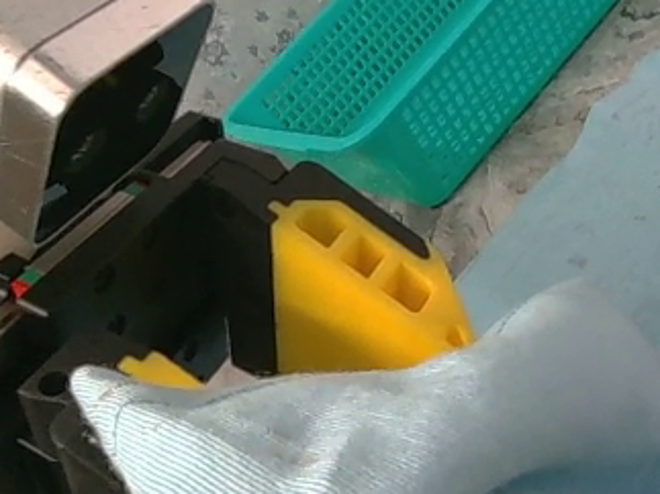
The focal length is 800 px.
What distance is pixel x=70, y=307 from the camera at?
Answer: 16.1 centimeters.
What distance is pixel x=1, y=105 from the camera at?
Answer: 12.7 centimeters.
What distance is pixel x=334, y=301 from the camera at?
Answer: 18.5 centimeters.
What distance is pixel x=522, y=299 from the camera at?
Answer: 48.7 centimeters.
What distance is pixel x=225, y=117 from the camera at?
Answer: 73.6 centimeters.
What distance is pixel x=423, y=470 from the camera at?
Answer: 7.2 centimeters.
